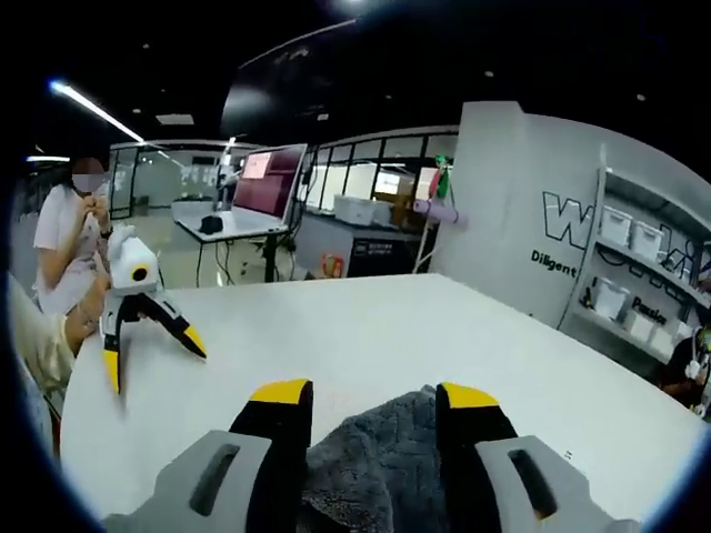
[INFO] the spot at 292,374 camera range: 30cm.
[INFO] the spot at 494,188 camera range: 212cm.
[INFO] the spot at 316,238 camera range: 258cm.
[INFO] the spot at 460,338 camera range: 50cm.
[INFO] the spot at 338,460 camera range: 11cm.
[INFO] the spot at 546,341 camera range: 54cm.
